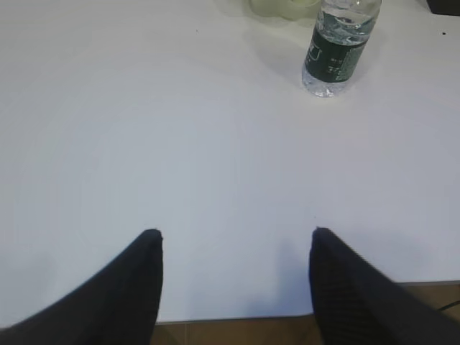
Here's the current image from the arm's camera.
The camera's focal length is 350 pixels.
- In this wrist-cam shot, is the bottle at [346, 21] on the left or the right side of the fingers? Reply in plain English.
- With the gripper as reference, the bottle at [346, 21] sits to the right.
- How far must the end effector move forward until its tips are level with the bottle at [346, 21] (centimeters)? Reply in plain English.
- In the pointing direction, the distance still to close between the jaws and the bottle at [346, 21] is 27.1 cm.
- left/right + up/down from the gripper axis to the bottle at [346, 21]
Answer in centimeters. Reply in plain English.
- The sideways and vertical offset from the gripper's axis to the bottle at [346, 21] is 10.8 cm to the right and 7.5 cm up.
